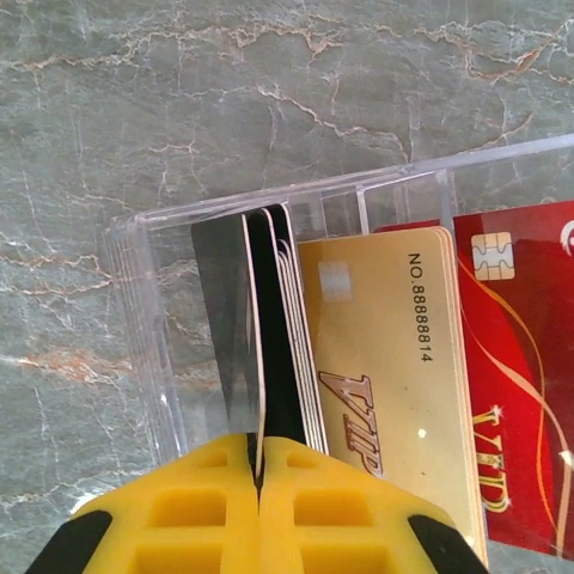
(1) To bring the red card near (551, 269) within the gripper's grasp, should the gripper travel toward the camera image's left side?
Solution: No.
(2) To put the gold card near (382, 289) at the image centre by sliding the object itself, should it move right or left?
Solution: Left.
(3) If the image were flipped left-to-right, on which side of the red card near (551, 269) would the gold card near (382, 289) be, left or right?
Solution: Right.
